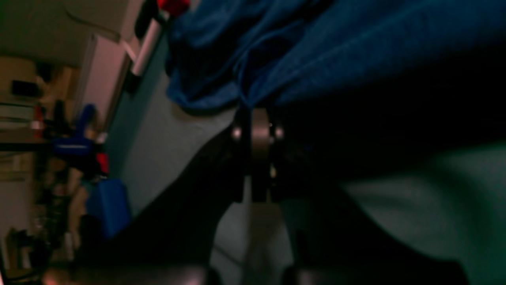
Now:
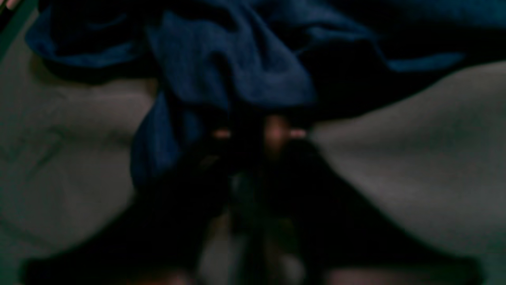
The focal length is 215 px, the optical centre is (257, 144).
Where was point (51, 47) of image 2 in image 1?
[184, 100]
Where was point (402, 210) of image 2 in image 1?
[471, 163]
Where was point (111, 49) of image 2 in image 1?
[218, 91]
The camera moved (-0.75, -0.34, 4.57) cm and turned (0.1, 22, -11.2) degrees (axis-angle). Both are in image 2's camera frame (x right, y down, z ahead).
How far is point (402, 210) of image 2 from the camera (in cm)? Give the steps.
Match in image 1: (471, 163)
Lens distortion: small
With the camera's turn undone = (471, 163) rotated by (-0.1, -22, 11.2) degrees = (343, 184)
Shift in x = 343 - 402 = -59 px
Pixels from centre = 343 - 257 = 86 px
Depth = (focal length · move right - pixels from centre · move ahead) / shift = (215 · (-0.75) - 86 · 4.57) / (-59) = (-161.25 - 393.02) / (-59) = -554.27 / (-59) = 9.4 cm
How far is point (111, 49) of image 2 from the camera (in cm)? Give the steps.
Match in image 1: (218, 91)
Lens distortion: small
With the camera's turn undone = (218, 91) rotated by (-0.1, -22, 11.2) degrees = (136, 67)
Shift in x = 136 - 111 = 25 px
Pixels from centre = 136 - 257 = -121 px
Depth = (focal length · move right - pixels from centre · move ahead) / shift = (215 · (-0.75) - (-121) · 4.57) / 25 = (-161.25 - (-552.97)) / 25 = 391.72 / 25 = 15.7 cm
